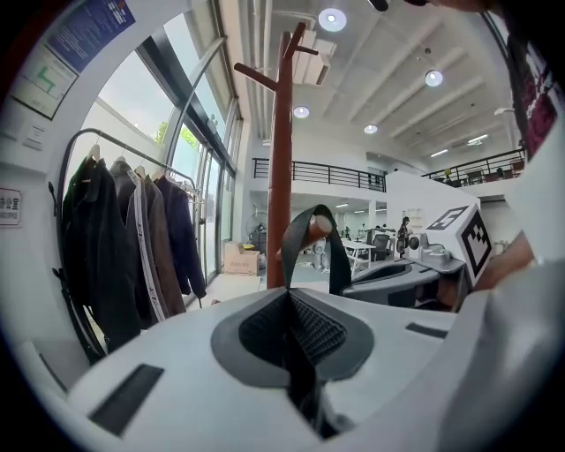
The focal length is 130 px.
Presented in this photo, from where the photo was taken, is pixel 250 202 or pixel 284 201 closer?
pixel 284 201

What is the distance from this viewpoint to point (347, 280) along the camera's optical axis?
0.421ft

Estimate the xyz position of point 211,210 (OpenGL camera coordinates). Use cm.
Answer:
(-137.3, 26.3, -233.1)

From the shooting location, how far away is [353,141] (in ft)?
16.38

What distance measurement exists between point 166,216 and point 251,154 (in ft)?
14.93

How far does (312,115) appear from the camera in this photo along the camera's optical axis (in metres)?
4.57

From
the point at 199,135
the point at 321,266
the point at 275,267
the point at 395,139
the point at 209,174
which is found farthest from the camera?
the point at 395,139

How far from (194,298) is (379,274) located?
2346 mm

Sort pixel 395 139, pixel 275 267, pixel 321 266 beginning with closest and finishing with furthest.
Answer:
pixel 275 267, pixel 321 266, pixel 395 139

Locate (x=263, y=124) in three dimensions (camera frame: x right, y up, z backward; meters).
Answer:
(-0.747, 3.652, -4.179)

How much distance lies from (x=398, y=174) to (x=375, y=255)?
4.68 m

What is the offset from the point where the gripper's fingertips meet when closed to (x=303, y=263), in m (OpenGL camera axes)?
(0.561, -1.102, -3.694)

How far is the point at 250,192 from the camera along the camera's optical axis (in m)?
4.62

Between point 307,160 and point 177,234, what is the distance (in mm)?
5254

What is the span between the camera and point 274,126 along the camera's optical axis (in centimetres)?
17.1

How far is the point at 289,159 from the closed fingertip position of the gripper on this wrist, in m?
0.16

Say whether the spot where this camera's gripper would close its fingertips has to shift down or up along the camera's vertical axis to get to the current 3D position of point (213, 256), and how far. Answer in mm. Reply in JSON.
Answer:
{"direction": "down", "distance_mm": 599}

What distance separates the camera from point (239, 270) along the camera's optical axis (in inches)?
105.20

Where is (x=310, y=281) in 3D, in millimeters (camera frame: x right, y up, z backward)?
(542, -1171, -2583)

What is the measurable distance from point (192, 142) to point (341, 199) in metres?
5.30

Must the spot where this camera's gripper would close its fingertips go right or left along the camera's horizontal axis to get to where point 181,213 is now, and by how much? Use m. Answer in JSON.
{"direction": "left", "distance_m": 0.592}

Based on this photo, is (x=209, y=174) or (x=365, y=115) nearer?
(x=209, y=174)

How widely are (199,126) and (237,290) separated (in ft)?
8.65

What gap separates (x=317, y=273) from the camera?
300.6 cm

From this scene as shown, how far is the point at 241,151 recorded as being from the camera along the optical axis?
3624mm

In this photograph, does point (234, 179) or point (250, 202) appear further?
point (250, 202)

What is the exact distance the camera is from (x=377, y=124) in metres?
4.52
